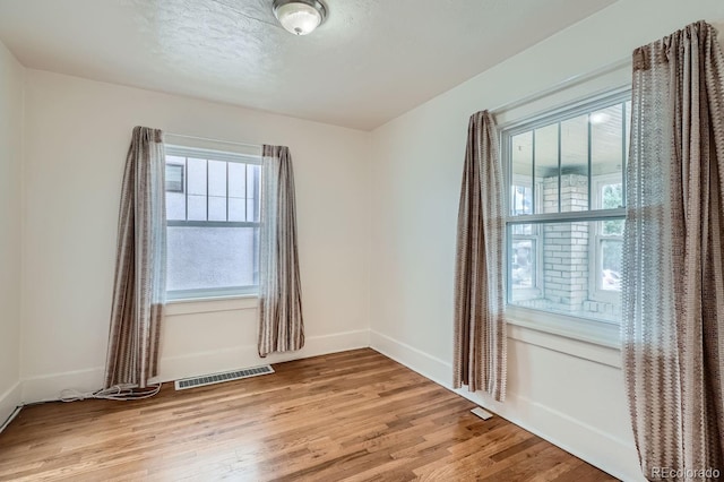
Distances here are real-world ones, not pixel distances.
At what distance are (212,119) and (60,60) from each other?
110 centimetres

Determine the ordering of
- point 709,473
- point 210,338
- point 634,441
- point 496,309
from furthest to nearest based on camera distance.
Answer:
point 210,338
point 496,309
point 634,441
point 709,473

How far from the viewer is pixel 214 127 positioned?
3.25 m

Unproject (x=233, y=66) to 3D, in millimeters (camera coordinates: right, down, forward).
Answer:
(-963, -1311, 2527)

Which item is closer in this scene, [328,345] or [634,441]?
[634,441]

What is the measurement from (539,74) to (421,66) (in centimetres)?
81

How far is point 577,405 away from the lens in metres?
2.03

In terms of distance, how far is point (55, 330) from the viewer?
2.70 m

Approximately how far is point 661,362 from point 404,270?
218cm

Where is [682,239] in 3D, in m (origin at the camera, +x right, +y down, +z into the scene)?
(1.46, -0.01, 1.53)

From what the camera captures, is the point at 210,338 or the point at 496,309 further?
the point at 210,338

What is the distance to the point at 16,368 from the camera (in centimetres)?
252

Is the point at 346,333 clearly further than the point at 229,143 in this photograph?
Yes

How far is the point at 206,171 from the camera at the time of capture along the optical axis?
10.8 ft

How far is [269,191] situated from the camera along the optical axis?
342 cm

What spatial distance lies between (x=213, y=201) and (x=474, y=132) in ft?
8.11

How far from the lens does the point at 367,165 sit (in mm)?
4117

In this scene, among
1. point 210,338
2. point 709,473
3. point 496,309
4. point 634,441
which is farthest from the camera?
point 210,338

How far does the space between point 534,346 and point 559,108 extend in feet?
5.18

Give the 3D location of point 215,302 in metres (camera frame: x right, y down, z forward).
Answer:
(-1.41, 0.59, 3.24)

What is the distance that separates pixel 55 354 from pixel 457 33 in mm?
3809

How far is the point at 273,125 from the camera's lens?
11.6ft

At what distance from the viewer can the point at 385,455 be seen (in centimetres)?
200
